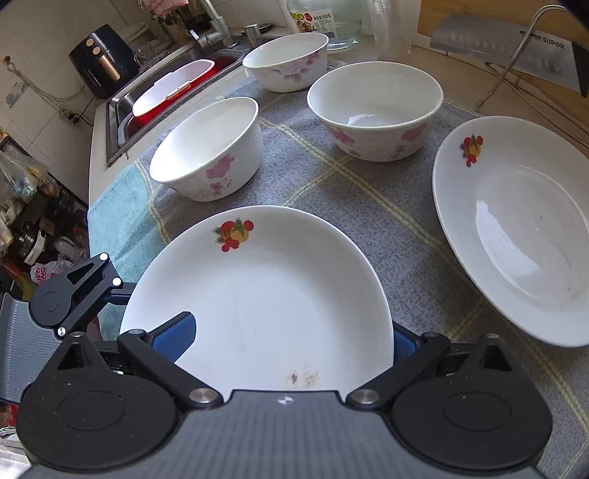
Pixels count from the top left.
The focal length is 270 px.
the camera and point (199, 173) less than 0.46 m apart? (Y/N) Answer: Y
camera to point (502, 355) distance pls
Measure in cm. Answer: Roughly 6.2 cm from the viewpoint.
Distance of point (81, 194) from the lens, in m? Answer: About 1.603 m from the camera.
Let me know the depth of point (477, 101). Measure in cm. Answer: Somewhere near 20.0 cm.
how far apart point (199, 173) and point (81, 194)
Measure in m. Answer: About 2.086 m apart.
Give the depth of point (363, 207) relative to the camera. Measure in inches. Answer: Roughly 7.6 in.
